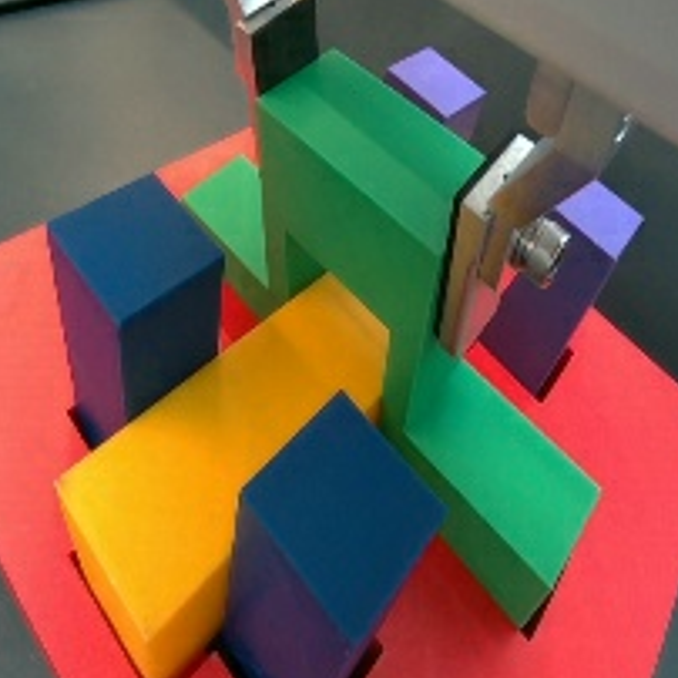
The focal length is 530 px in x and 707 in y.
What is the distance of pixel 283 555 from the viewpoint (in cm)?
9.4

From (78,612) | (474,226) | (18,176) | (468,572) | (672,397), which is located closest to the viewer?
(474,226)

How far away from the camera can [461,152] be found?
13.0 centimetres

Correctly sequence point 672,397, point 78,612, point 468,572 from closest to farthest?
point 78,612, point 468,572, point 672,397

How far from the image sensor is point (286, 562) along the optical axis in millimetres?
94

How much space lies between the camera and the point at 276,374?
0.486 ft

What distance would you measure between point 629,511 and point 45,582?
18.9 cm

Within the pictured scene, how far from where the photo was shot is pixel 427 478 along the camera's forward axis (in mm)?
153

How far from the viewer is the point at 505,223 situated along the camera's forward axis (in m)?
0.102

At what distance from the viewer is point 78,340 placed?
135 millimetres

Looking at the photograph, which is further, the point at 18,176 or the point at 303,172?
the point at 18,176

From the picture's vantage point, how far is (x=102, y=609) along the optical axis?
13.1 centimetres

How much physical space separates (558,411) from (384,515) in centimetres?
13.0

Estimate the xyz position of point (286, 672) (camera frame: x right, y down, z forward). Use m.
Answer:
(-0.011, 0.055, 0.115)

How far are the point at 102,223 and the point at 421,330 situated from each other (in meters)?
0.079

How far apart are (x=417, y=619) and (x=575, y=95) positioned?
113 mm

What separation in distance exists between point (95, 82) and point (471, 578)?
320 millimetres

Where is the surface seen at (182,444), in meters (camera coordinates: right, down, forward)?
(-0.039, 0.020, 0.130)

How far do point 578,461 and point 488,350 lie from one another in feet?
0.153

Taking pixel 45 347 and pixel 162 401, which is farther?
pixel 45 347

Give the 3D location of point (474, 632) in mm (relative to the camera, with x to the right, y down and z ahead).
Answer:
(40, 65, 152)

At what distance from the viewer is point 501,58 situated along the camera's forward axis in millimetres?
320

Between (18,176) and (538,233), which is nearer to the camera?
(538,233)
